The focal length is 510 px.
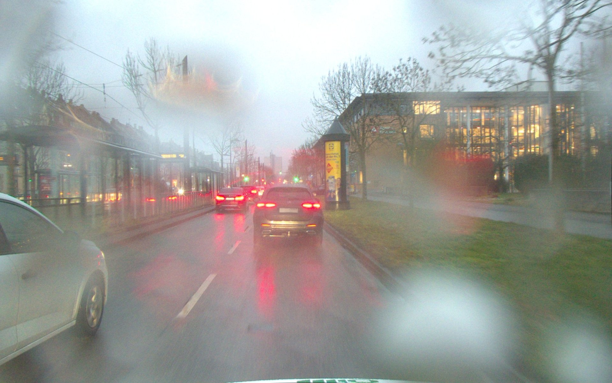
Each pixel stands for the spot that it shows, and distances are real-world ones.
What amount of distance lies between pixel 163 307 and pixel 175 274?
2.63 m

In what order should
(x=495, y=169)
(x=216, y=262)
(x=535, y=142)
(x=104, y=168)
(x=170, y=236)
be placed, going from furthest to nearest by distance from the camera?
(x=495, y=169) → (x=535, y=142) → (x=170, y=236) → (x=104, y=168) → (x=216, y=262)

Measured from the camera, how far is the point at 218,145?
50427 millimetres

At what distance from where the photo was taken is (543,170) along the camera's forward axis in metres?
40.4

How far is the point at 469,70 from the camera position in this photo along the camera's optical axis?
14.0 meters

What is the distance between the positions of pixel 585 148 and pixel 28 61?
948 inches

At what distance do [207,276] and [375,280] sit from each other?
282 centimetres

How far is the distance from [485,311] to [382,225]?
12171 millimetres

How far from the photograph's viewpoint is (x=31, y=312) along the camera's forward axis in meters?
4.00

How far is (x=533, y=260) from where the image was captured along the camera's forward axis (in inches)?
355

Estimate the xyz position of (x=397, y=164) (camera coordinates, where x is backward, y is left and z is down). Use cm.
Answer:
(-7733, -1305, -345)

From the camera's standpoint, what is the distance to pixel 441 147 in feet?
192

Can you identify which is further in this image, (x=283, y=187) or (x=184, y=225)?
(x=184, y=225)

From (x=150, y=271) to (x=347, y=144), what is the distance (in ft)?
73.9

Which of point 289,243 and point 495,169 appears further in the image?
point 495,169

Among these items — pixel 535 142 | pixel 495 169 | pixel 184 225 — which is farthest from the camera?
pixel 495 169

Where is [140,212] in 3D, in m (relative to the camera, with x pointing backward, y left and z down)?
(-17.67, 5.87, 0.78)

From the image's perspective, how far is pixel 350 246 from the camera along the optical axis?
1284cm

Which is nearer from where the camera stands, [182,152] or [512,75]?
[512,75]

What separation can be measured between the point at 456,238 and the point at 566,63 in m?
4.73

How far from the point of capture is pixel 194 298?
23.1ft

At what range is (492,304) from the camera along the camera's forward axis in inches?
232

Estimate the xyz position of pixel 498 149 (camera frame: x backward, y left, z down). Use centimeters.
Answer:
(-4217, -1532, -306)
